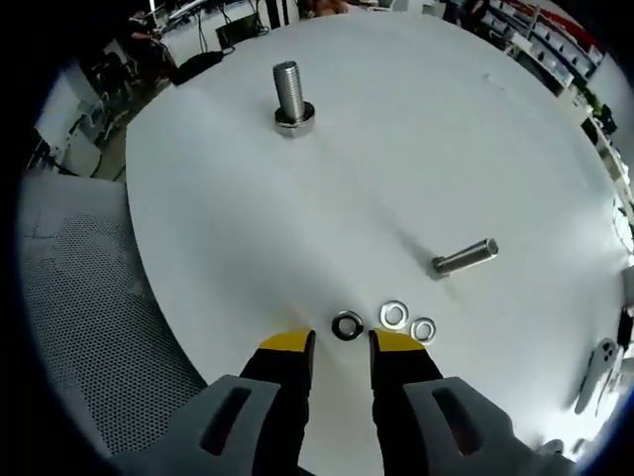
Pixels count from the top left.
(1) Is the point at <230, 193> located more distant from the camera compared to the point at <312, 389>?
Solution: yep
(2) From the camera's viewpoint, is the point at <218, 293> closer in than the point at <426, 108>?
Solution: yep
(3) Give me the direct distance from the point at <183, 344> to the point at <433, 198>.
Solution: 221 mm
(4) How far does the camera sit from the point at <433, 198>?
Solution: 144 mm
